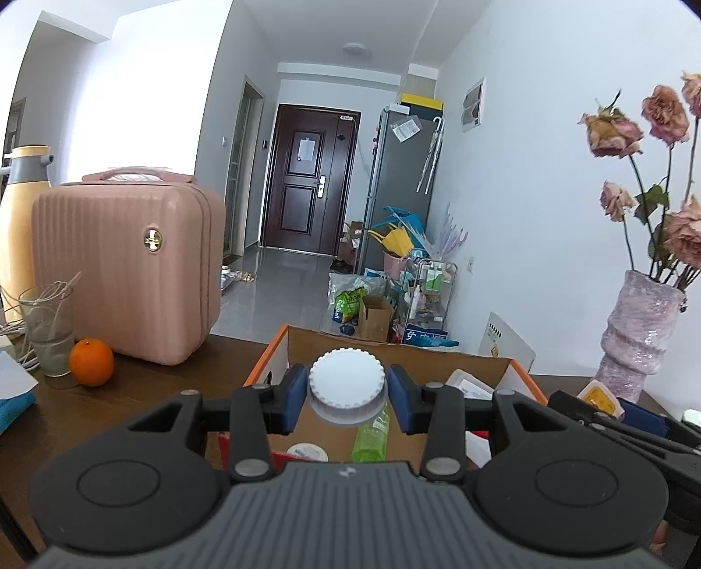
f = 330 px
So how far is the spot at pixel [399, 399] from the spot at pixel [121, 405] in m? Use a full sentence.
Between the spot at pixel [399, 399] and the spot at pixel [121, 405], the distance is 0.34 m.
Tell me the distance from the viewpoint to the spot at pixel [399, 399]. (Unit: m) Use a full sentence.
In this image, the depth of the spot at pixel [399, 399] is roughly 0.11 m.
The spot at pixel [342, 62] to the spot at pixel [396, 436], how far in m? Use a full sentence.
A straight line from the spot at pixel [342, 62] to the spot at pixel [396, 436] would be 4.31 m long.
For the log: distance between the spot at pixel [301, 263] and the spot at pixel [169, 147] in m? Use a full sentence.
The distance of the spot at pixel [301, 263] from the spot at pixel [169, 147] is about 2.24 m.
